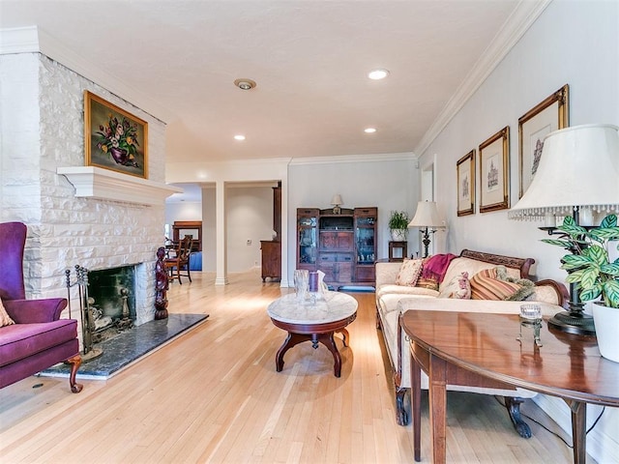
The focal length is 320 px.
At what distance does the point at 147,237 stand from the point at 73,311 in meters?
1.21

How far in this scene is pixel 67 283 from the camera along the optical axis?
8.23ft

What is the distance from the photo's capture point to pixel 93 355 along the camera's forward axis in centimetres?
264

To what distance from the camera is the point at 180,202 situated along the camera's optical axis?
40.8 feet

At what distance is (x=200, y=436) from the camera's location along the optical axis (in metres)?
1.72

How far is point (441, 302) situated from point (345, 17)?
1.93 metres

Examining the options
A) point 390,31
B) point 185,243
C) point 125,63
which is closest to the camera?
point 390,31

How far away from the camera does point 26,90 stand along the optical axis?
2406 mm

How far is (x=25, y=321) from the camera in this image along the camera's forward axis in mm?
2123

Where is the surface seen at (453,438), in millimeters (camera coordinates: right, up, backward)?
(771, -1108, -1693)

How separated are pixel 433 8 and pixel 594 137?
150cm

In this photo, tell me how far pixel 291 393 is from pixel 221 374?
631mm

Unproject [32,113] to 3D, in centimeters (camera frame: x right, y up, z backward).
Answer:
(-211, 90, -240)

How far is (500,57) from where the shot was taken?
2.42m

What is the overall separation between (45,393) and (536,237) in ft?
11.3

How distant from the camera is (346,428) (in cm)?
178

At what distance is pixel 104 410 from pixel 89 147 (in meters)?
2.15

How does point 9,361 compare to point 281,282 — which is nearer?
point 9,361

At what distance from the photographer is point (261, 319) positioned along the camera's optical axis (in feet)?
13.1

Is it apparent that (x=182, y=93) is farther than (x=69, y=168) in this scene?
Yes

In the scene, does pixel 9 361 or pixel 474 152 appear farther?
pixel 474 152

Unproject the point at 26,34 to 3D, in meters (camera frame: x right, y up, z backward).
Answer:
(-2.08, 1.45, -2.32)

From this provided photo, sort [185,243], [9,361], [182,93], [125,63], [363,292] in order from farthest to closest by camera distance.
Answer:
[185,243] > [363,292] > [182,93] > [125,63] > [9,361]
